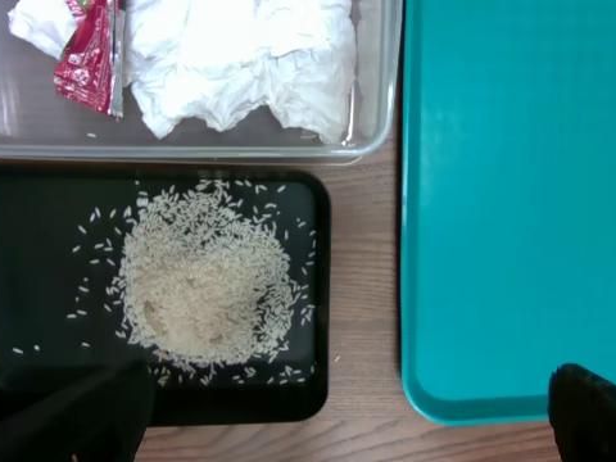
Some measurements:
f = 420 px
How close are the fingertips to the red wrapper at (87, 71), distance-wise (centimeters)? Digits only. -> 26.0
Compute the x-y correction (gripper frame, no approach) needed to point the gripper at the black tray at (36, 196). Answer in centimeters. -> 23.3 left, then 3.8 down
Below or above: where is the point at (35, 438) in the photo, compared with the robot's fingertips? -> Below
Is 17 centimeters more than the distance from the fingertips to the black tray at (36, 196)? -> No
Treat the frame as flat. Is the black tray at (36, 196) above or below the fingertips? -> Above
